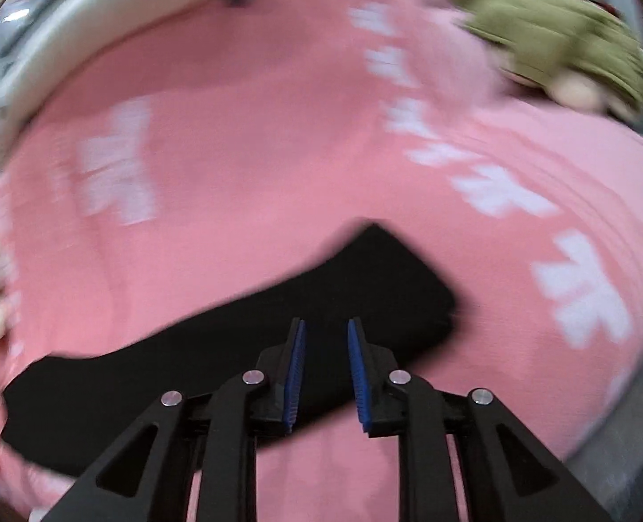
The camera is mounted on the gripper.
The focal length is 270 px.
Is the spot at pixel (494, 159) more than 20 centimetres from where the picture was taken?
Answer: Yes.
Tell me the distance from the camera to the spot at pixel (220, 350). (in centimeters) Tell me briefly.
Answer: About 23.2 centimetres from the camera.
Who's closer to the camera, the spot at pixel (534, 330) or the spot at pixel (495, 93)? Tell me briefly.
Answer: The spot at pixel (534, 330), it seems.
